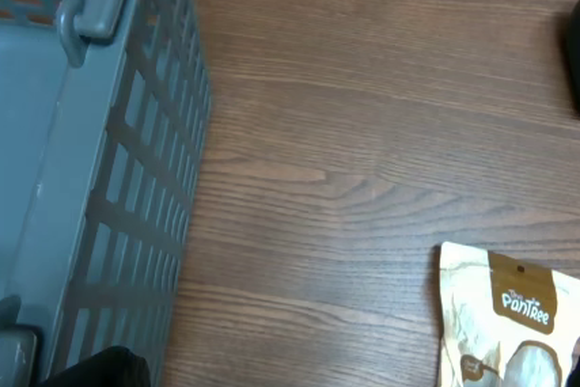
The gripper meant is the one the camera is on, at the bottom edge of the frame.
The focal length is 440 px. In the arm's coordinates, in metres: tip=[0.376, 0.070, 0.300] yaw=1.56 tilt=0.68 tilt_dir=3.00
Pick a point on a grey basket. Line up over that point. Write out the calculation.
Grey basket: at (109, 95)
Going straight down, the gripper lands at: (316, 330)
Error right in the picture ≈ -0.084 m
Error up in the picture ≈ 0.090 m
Picture right, in the arm's axes = (cos(yaw), sin(yaw)) = (cos(1.56), sin(1.56)) = (0.011, 1.000)
Picture up, in the arm's axes = (-sin(yaw), cos(yaw)) = (-1.000, 0.011)
Move = error right · picture right + error up · picture up = -0.084 · (0.011, 1.000) + 0.090 · (-1.000, 0.011) = (-0.091, -0.083) m
Goal = tip + move = (0.376, 0.070) + (-0.091, -0.083) = (0.285, -0.013) m
Distance to move = √((-0.091)² + (-0.083)²) = 0.123 m
Lined up before moving (within 0.02 m)? 0.123 ≥ 0.02, so no
